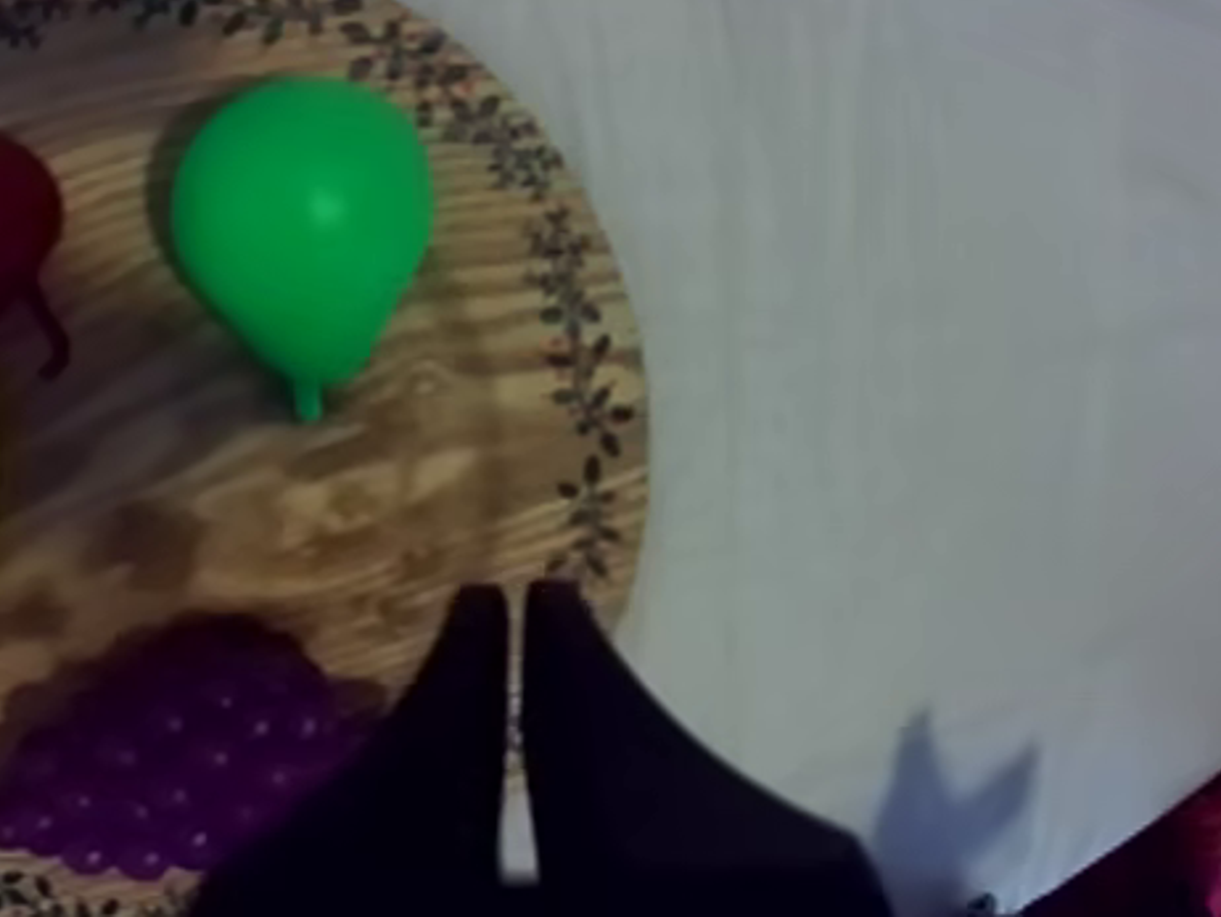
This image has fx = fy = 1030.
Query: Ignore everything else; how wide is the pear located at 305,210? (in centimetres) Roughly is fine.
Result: ~7 centimetres
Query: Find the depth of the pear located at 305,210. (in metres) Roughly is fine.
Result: ~0.24 metres
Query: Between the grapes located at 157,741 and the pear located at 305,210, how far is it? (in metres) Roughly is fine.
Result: ~0.15 metres
